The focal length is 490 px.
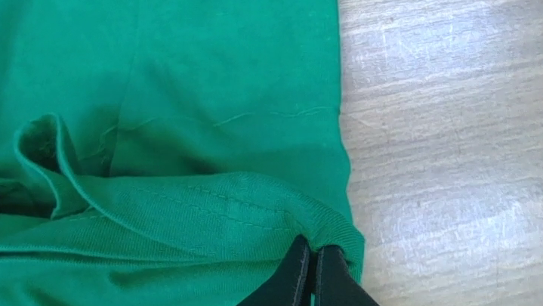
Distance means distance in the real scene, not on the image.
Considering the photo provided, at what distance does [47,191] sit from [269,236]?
0.11 m

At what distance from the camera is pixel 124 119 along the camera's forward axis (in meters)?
0.23

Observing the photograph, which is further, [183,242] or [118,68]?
[118,68]

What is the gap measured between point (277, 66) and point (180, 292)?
4.16 inches

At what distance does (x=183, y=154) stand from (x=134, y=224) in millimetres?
49

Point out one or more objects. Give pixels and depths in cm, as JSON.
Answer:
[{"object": "hem", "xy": [191, 202], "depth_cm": 17.8}]

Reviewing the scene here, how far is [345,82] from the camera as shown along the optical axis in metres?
0.22

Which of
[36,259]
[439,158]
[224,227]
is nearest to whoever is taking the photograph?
[224,227]

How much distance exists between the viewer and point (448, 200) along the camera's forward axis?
22.4cm

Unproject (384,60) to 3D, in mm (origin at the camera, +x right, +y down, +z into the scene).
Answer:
(50, -41, 217)

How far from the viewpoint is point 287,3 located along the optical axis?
0.697ft

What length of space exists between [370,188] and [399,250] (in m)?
0.03

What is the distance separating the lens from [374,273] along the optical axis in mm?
232

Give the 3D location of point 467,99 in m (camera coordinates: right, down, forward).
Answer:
(0.089, -0.024, 0.216)

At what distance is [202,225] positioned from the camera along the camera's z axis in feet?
0.58

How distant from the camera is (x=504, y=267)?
0.23 metres

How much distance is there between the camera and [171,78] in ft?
0.72

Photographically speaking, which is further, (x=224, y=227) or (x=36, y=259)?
(x=36, y=259)
